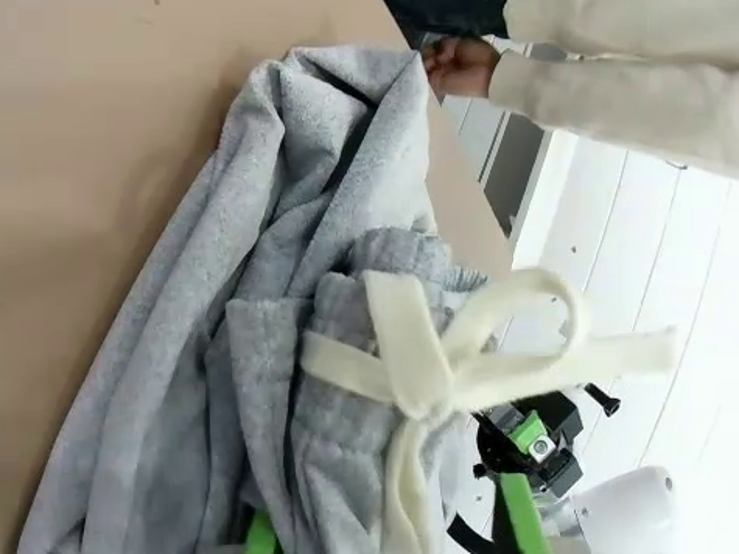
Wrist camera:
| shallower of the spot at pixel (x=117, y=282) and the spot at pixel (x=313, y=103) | the spot at pixel (x=117, y=282) |
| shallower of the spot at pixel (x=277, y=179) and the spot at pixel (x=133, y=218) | the spot at pixel (x=133, y=218) |
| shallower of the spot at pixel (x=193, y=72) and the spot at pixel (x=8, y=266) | the spot at pixel (x=8, y=266) |
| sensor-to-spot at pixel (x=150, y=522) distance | 135 millimetres |
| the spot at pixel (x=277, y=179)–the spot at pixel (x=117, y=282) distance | 56 millimetres |
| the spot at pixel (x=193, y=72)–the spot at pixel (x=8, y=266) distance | 65 millimetres |
